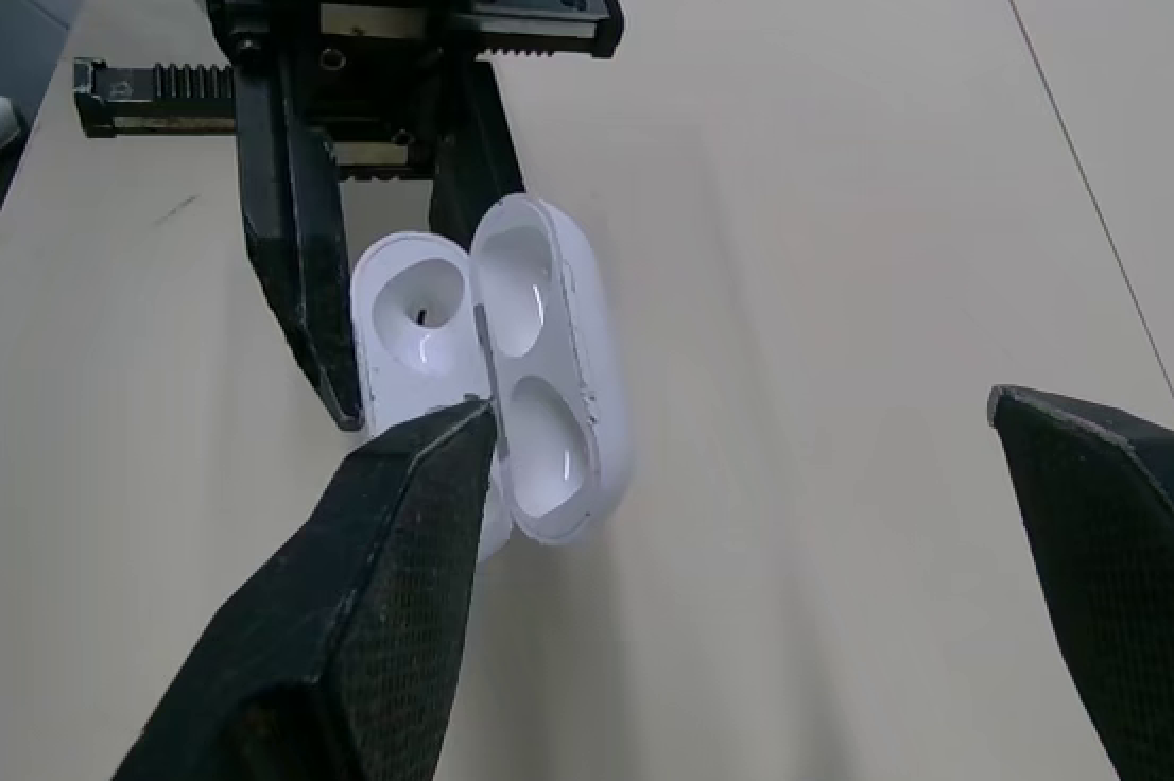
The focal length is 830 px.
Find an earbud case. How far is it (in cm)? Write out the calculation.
Location: (502, 323)
Opposite edges: (367, 406), (614, 353)
Size in pixels = √((614 - 367)² + (406 - 353)²) = 253 px
True size ≈ 3.7 cm
Depth = focal length · true size / size in pixels = 830 · 3.7 / 253 = 12.1 cm
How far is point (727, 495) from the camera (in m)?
0.244
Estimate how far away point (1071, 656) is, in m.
0.083
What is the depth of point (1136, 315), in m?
0.332
